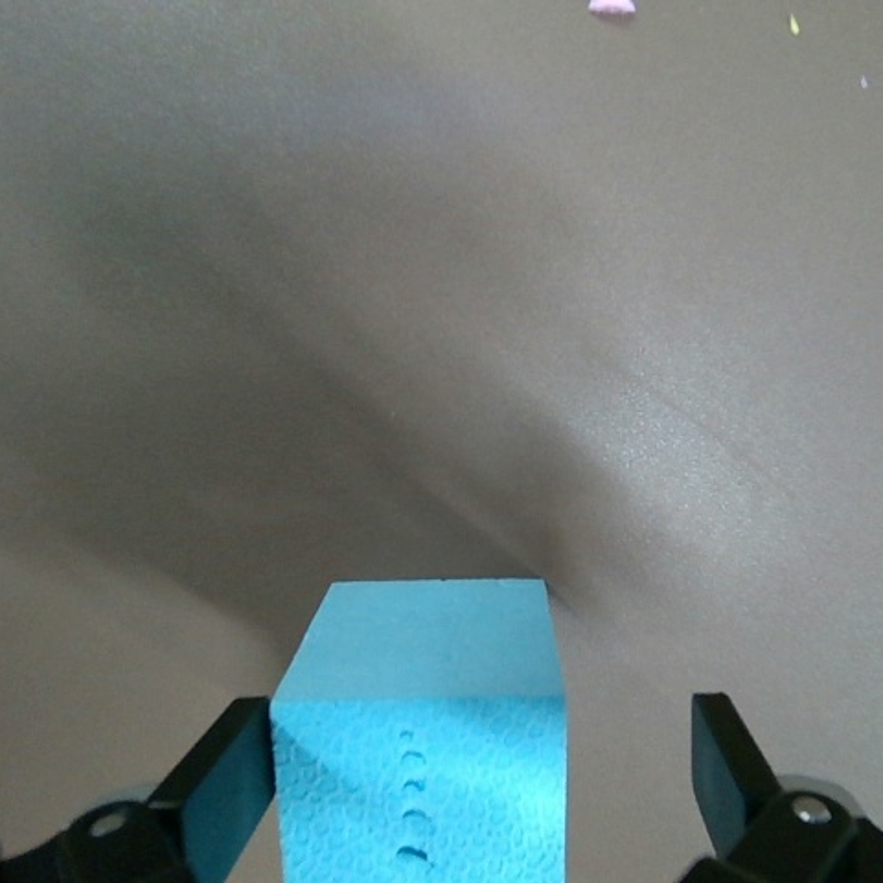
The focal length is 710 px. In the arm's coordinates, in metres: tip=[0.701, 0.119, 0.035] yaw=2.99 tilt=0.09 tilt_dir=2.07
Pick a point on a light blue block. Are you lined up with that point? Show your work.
Light blue block: at (427, 734)
Going straight down, the gripper lands at: (483, 703)
Error right in the image: about -0.011 m
Error up in the image: about 0.010 m (as if seen from straight overhead; perspective puts the point's pixel below the landing spot)
Image right, in the arm's axes = (cos(yaw), sin(yaw)) = (cos(2.99), sin(2.99)) = (-0.989, 0.151)
Image up, in the arm's axes = (-sin(yaw), cos(yaw)) = (-0.151, -0.989)
Move = error right * image right + error up * image up = -0.011 * (-0.989, 0.151) + 0.010 * (-0.151, -0.989) = (0.009, -0.012) m
Target = tip + move = (0.701, 0.119) + (0.009, -0.012) = (0.710, 0.107) m
Length of the move = sqrt(0.009^2 + (-0.012)^2) = 0.015 m
Lined up (within 0.02 m)? 0.015 < 0.02, so yes
